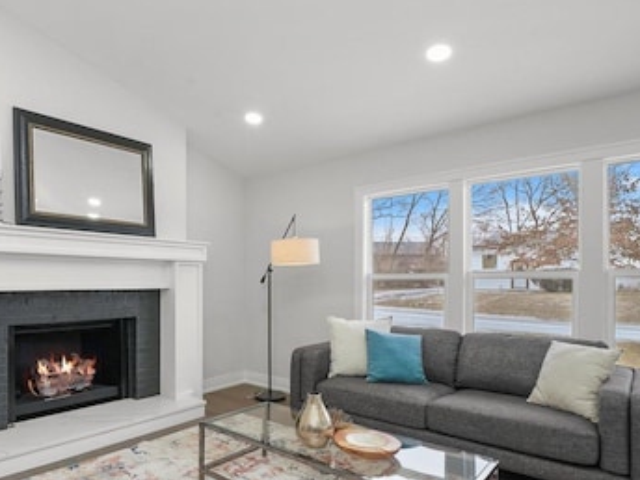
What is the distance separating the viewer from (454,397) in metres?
3.02

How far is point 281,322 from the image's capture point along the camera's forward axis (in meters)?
4.74

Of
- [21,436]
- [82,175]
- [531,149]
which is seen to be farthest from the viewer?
[531,149]

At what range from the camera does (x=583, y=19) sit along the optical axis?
2.77 metres

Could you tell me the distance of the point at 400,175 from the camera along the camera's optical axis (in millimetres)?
4253

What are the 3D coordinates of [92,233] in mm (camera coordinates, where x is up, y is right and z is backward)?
(44, -1639, -2998)

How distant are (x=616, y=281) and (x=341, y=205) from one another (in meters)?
2.14

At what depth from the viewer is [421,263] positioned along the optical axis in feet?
13.9

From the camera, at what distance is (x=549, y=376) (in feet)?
9.40

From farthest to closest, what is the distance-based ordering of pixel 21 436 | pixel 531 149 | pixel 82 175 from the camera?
pixel 531 149, pixel 82 175, pixel 21 436

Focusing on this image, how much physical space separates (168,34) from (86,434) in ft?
8.95

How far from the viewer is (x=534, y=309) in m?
3.71

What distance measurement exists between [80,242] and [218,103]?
1579 mm

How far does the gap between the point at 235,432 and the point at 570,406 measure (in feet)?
5.96

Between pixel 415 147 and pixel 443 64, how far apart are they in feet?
3.56

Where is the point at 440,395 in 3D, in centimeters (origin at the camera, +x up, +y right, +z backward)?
(-102, 73, -306)

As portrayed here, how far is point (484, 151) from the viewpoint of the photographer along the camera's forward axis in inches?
154

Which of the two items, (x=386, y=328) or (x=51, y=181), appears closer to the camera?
(x=51, y=181)

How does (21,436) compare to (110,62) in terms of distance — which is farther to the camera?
(110,62)

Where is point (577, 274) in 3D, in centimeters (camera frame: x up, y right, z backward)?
(-27, 169, -355)

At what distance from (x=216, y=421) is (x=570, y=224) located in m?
2.83

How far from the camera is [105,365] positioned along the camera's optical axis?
3.56 metres

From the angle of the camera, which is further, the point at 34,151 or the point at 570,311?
the point at 570,311
